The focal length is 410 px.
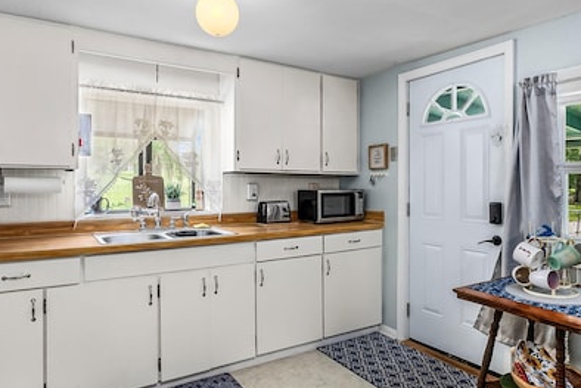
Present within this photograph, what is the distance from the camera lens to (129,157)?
3.09 m

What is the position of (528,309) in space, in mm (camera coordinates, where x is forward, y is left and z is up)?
(1831, -1093, -526)

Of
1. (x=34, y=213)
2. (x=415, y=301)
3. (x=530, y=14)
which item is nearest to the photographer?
(x=530, y=14)

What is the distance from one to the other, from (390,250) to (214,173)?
1619 mm

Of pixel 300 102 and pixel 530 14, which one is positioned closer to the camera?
pixel 530 14

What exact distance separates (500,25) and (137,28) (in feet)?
7.56

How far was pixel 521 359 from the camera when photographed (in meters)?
2.07

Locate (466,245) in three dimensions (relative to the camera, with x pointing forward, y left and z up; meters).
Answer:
(2.91, -1.28, -0.37)

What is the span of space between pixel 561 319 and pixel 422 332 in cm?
169

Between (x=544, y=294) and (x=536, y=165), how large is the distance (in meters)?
0.78

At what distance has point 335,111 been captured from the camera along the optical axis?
12.3 feet

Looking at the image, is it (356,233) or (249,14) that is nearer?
(249,14)

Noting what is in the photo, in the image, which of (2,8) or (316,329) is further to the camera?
(316,329)

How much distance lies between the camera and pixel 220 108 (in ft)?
11.2

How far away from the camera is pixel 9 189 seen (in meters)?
2.58

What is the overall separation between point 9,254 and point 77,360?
0.69 m

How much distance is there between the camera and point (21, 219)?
2.76 metres

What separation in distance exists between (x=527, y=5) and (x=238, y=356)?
282 centimetres

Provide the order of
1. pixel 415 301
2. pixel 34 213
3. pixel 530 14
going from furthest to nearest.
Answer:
pixel 415 301, pixel 34 213, pixel 530 14

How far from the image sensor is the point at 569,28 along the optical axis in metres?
2.30

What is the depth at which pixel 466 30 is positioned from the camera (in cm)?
262

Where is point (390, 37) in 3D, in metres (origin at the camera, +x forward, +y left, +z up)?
(2.79, -0.69, 1.07)

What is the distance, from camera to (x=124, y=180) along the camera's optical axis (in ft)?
10.3
